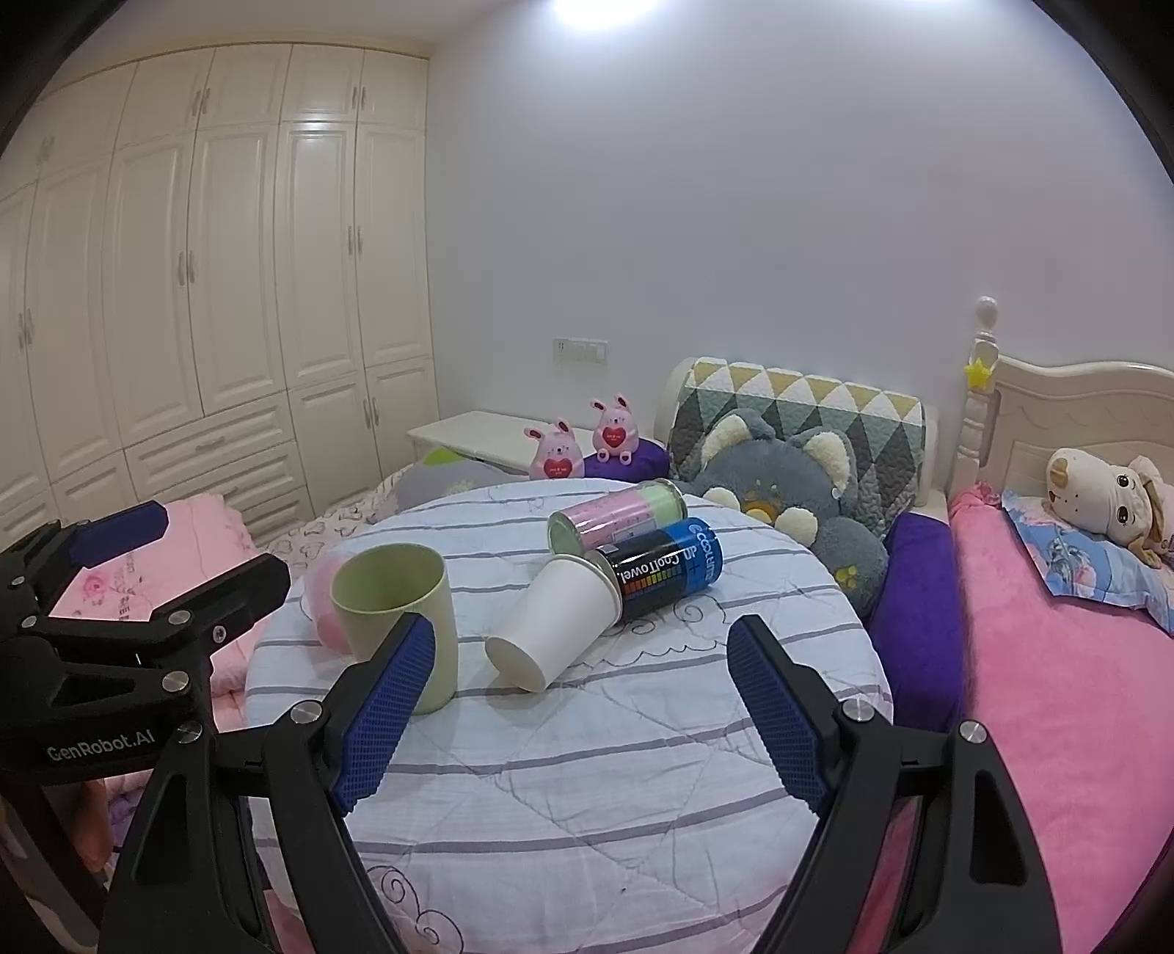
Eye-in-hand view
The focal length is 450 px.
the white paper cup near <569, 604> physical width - 6 cm.
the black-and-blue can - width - 6 cm.
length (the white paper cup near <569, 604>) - 10 cm.
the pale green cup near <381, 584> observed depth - 29 cm.
